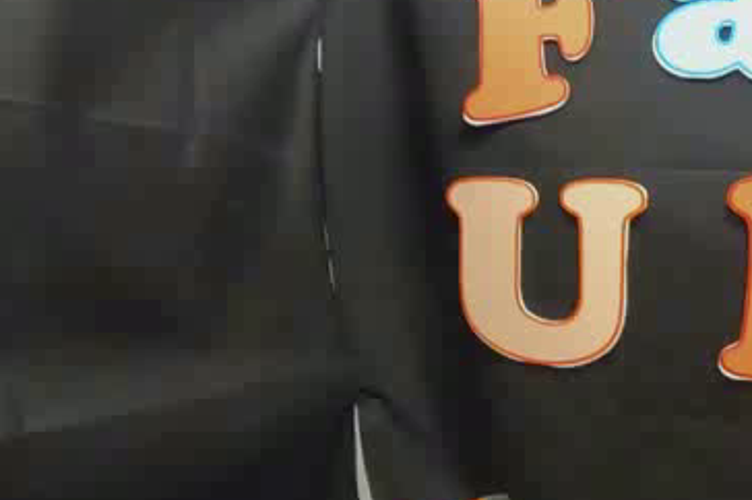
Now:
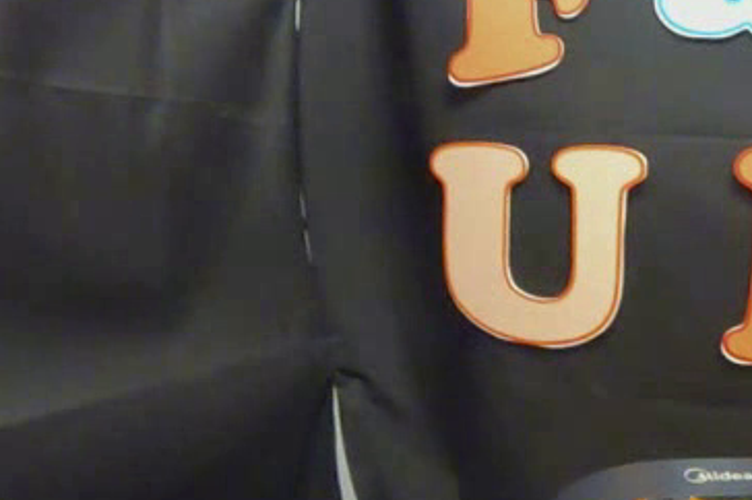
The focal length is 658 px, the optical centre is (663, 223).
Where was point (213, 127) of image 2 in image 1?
[242, 160]
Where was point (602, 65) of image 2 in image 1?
[604, 103]
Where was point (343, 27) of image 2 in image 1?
[364, 68]
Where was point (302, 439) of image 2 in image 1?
[325, 454]
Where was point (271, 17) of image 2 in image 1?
[295, 57]
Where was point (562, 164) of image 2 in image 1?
[569, 196]
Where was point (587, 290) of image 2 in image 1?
[594, 312]
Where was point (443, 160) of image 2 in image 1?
[458, 193]
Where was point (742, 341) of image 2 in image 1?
[737, 358]
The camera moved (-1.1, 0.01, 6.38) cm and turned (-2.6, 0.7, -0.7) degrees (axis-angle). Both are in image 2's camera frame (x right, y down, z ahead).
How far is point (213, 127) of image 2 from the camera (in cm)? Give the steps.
Match in image 1: (242, 160)
Lens distortion: too large to triangulate
Estimated depth ≈ 68.7 cm
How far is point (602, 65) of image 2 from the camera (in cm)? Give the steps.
Match in image 1: (604, 103)
Lens distortion: too large to triangulate
Estimated depth ≈ 79.0 cm
